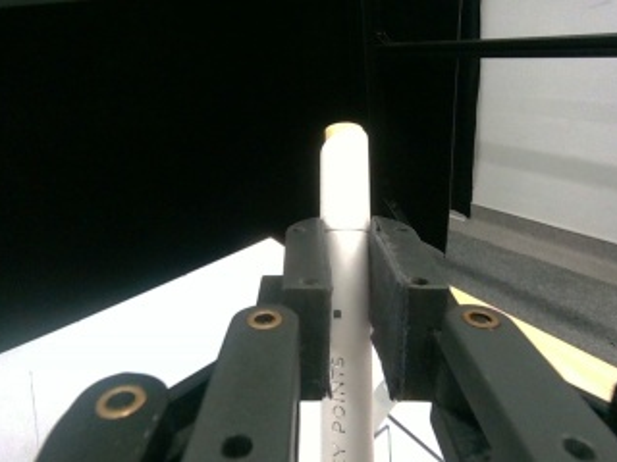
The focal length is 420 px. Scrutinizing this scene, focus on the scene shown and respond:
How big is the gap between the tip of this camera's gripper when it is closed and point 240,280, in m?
0.389

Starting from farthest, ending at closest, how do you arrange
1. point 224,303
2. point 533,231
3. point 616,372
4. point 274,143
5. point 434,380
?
point 533,231 > point 274,143 > point 224,303 > point 616,372 > point 434,380

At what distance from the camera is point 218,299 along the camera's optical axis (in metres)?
0.460

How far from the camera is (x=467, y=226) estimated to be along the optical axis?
1.769 metres

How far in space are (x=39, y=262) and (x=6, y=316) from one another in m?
0.123

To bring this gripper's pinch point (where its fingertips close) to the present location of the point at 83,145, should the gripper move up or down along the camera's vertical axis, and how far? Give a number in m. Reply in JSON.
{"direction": "up", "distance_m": 0.179}

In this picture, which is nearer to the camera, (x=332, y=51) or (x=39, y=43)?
(x=39, y=43)

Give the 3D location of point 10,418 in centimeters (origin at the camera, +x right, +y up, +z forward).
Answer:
(-24.8, -15.7, 34.5)

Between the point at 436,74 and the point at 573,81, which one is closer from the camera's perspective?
the point at 436,74

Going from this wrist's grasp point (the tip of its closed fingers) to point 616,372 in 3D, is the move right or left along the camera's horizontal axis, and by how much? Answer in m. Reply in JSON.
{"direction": "right", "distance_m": 0.234}

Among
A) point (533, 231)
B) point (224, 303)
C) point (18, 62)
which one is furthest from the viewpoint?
point (533, 231)

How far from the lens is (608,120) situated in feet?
4.194

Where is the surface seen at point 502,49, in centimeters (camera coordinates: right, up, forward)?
(43.7, 41.1, 93.8)

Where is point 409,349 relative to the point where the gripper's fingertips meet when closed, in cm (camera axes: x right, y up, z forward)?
(0.9, -1.2, -3.9)

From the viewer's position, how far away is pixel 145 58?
0.854 metres

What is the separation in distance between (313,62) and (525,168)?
0.935m

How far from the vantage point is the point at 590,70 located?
4.164 feet

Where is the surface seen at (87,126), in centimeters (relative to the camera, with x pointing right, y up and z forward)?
(-43.7, 20.8, 82.5)

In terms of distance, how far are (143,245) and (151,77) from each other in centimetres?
36.3

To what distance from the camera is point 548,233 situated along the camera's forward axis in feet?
5.077

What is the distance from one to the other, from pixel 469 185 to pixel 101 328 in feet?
5.296

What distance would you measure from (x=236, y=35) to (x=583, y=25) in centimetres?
103.3

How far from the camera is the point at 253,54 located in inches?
38.64

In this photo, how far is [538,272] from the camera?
4.749 ft

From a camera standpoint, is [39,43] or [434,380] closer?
[434,380]

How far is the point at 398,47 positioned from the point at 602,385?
41.21 inches

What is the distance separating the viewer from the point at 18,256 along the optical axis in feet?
2.672
